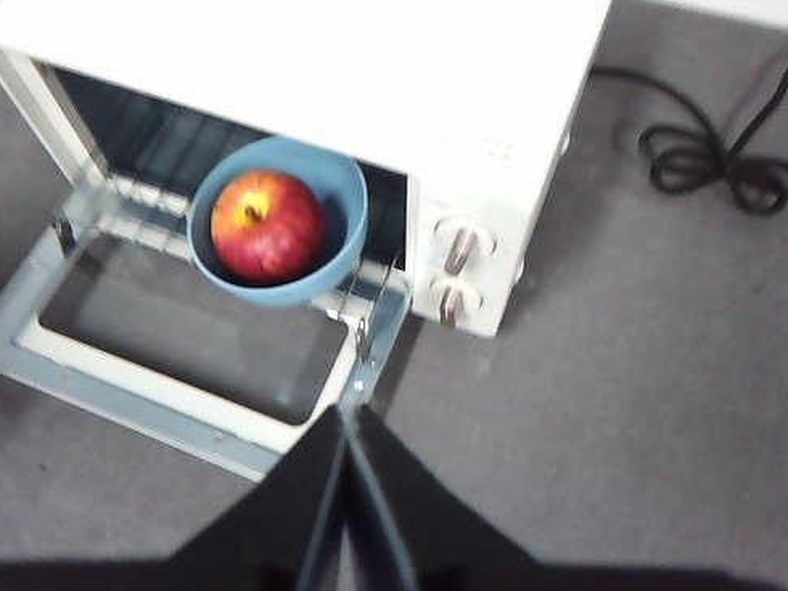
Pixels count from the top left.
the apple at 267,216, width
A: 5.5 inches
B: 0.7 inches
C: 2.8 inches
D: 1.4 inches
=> C: 2.8 inches
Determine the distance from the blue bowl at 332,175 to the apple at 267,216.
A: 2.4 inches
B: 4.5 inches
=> A: 2.4 inches
